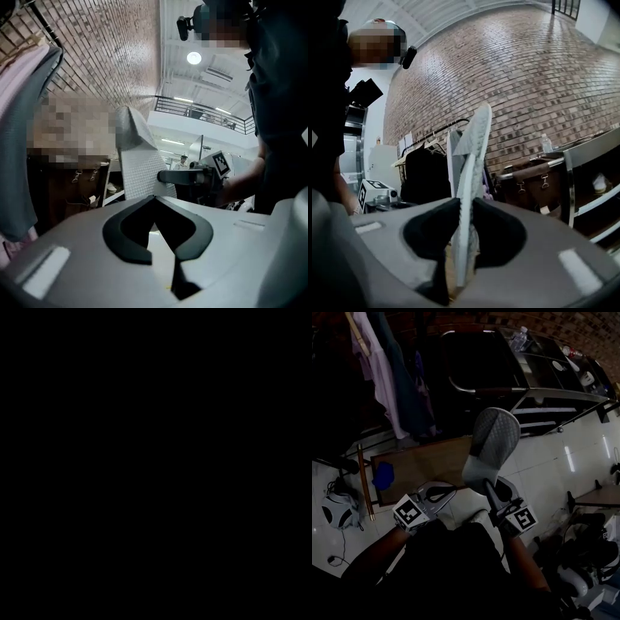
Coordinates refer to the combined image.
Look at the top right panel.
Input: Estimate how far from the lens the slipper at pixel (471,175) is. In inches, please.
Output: That's 4.1 in.
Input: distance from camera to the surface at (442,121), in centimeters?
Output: About 108.7 cm.
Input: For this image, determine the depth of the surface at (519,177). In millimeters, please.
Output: 336 mm.
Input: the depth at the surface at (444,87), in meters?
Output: It's roughly 1.104 m from the lens.
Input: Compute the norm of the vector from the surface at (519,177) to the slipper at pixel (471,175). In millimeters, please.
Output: Close to 325 mm.
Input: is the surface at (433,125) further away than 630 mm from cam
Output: yes
